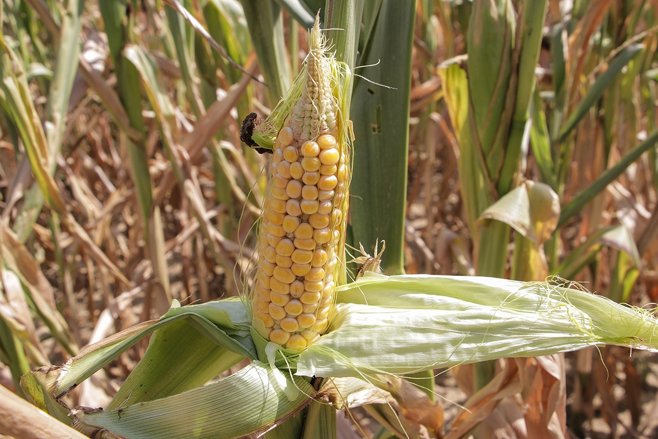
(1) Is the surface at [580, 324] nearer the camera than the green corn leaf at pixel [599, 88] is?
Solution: Yes.
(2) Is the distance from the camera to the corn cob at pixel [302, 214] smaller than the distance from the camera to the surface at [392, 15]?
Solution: Yes.
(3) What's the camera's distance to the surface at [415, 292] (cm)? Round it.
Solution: 44 centimetres.
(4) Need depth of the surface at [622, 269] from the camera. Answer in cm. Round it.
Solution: 91 centimetres.
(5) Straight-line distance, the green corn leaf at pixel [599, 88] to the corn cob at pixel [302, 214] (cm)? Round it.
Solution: 45 centimetres.
